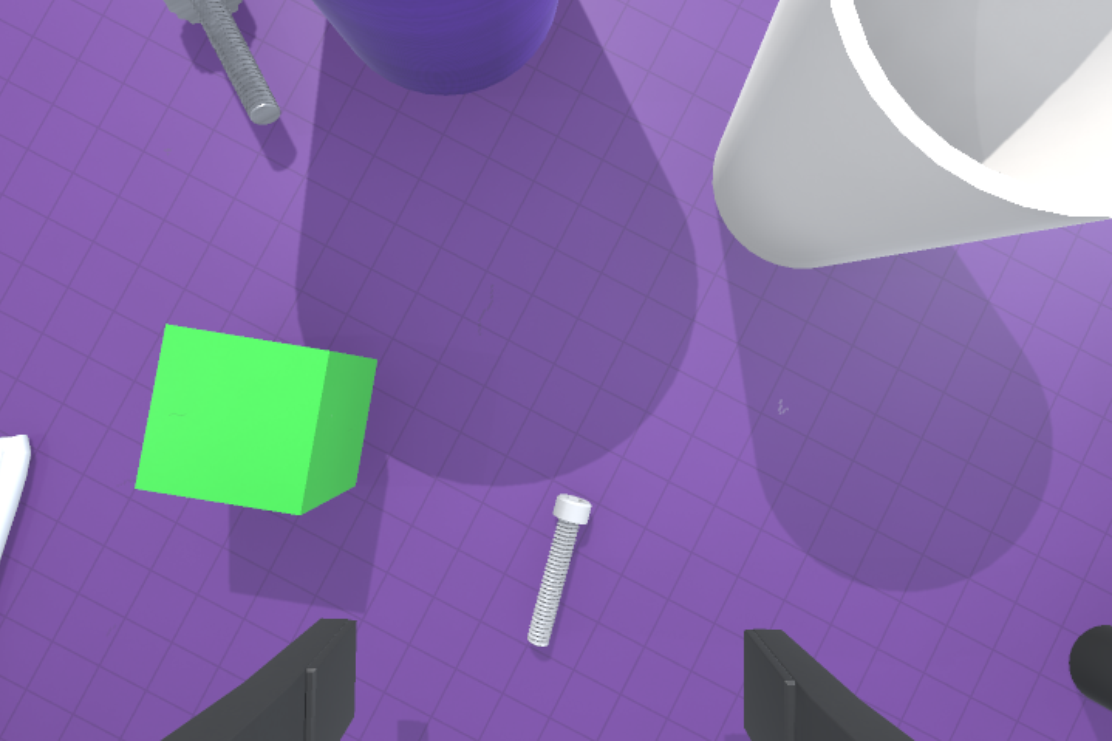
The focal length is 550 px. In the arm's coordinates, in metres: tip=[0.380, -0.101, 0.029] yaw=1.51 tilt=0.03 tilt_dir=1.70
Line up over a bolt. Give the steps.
Bolt: at (557, 565)
Spot straight below the gripper: (545, 596)
Error right in the image ≈ 0.004 m
Error up in the image ≈ 0.008 m
Image right, in the arm's axes = (cos(yaw), sin(yaw)) = (cos(1.51), sin(1.51)) = (0.061, 0.998)
Image up, in the arm's axes = (-sin(yaw), cos(yaw)) = (-0.998, 0.061)
Move = error right × image right + error up × image up = 0.004 × (0.061, 0.998) + 0.008 × (-0.998, 0.061) = (-0.008, 0.004) m
Goal = tip + move = (0.380, -0.101) + (-0.008, 0.004) = (0.372, -0.097) m
Distance to move = √((-0.008)² + 0.004²) = 0.009 m
Already lined up (within 0.02 m)? 0.009 < 0.02, so yes
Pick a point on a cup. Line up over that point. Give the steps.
Cup: at (985, 93)
Spot straight below the gripper: (545, 596)
Error right in the image ≈ 0.094 m
Error up in the image ≈ 0.120 m
Image right, in the arm's axes = (cos(yaw), sin(yaw)) = (cos(1.51), sin(1.51)) = (0.061, 0.998)
Image up, in the arm's axes = (-sin(yaw), cos(yaw)) = (-0.998, 0.061)
Move = error right × image right + error up × image up = 0.094 × (0.061, 0.998) + 0.120 × (-0.998, 0.061) = (-0.114, 0.101) m
Goal = tip + move = (0.380, -0.101) + (-0.114, 0.101) = (0.266, 0.000) m
Distance to move = √((-0.114)² + 0.101²) = 0.152 m
Already lined up (within 0.02 m)? 0.152 ≥ 0.02, so no
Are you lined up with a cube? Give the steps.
Cube: at (254, 421)
Spot straight below the gripper: (545, 596)
Error right in the image ≈ -0.062 m
Error up in the image ≈ 0.045 m
Image right, in the arm's axes = (cos(yaw), sin(yaw)) = (cos(1.51), sin(1.51)) = (0.061, 0.998)
Image up, in the arm's axes = (-sin(yaw), cos(yaw)) = (-0.998, 0.061)
Move = error right × image right + error up × image up = -0.062 × (0.061, 0.998) + 0.045 × (-0.998, 0.061) = (-0.049, -0.059) m
Goal = tip + move = (0.380, -0.101) + (-0.049, -0.059) = (0.331, -0.160) m
Distance to move = √((-0.049)² + (-0.059)²) = 0.077 m
Lined up (within 0.02 m)? 0.077 ≥ 0.02, so no
